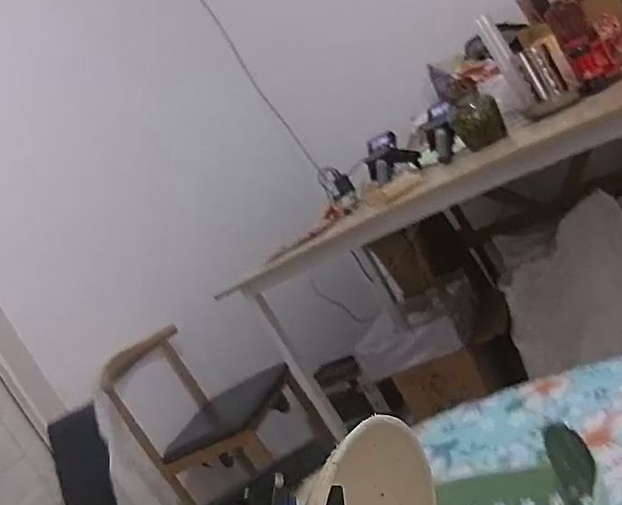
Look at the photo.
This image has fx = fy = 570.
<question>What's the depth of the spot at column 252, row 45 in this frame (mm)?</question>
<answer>2687 millimetres</answer>
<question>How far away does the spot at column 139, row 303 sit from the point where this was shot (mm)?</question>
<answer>1864 millimetres</answer>
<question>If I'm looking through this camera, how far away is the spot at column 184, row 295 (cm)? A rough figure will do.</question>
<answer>201 centimetres</answer>
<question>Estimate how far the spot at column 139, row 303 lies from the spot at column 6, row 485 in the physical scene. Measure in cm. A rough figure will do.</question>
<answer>76 centimetres</answer>
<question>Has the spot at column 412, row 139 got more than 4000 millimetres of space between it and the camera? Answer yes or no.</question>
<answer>no</answer>
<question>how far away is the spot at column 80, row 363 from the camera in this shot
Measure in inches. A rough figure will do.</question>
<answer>64 inches</answer>
